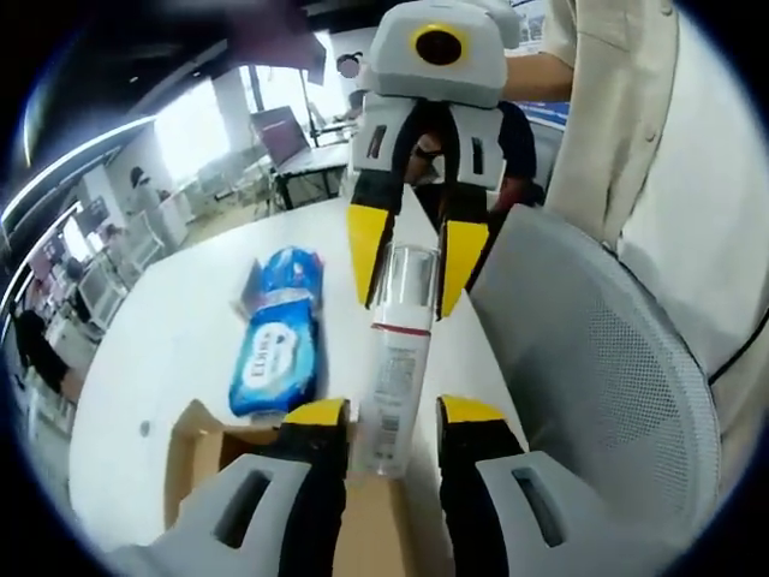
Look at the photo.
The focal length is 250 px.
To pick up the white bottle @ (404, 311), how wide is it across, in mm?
Around 24 mm
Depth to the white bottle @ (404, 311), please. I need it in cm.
Around 10.9 cm
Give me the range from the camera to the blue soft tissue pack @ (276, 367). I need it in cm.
Around 27.9 cm
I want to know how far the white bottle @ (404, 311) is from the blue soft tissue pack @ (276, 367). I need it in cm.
Around 24.3 cm
